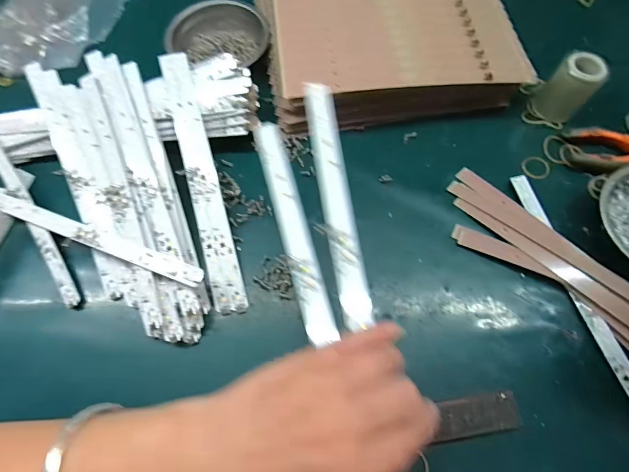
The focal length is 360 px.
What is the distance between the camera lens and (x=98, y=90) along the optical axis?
38.4 centimetres

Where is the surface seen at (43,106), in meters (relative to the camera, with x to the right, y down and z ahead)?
(-0.299, -0.144, 0.394)

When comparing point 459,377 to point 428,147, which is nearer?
point 459,377

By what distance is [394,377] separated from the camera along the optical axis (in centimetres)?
20.2

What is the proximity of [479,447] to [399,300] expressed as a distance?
0.455ft

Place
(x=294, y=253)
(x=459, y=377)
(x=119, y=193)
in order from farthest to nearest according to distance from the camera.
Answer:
(x=119, y=193), (x=459, y=377), (x=294, y=253)

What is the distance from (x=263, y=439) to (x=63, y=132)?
0.387m

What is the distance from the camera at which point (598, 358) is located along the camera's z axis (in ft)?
1.092

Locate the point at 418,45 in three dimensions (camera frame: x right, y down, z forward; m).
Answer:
(0.117, -0.214, 0.402)

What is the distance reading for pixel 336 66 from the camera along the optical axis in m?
0.393

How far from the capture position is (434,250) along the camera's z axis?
37.8 cm

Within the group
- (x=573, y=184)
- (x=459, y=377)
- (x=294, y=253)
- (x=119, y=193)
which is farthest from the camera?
(x=573, y=184)

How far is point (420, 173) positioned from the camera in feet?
1.345

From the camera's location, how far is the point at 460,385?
0.322 m

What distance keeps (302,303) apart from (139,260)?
0.598 feet

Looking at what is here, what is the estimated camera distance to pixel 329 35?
40.3 centimetres

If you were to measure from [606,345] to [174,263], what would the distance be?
41.3 centimetres

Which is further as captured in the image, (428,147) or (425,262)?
(428,147)

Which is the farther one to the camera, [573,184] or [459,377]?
[573,184]

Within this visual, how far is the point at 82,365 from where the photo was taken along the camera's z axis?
33.3 cm

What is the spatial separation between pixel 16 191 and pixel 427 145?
46.0 cm

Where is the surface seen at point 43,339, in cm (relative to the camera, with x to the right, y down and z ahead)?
(-25.6, 9.8, 33.8)
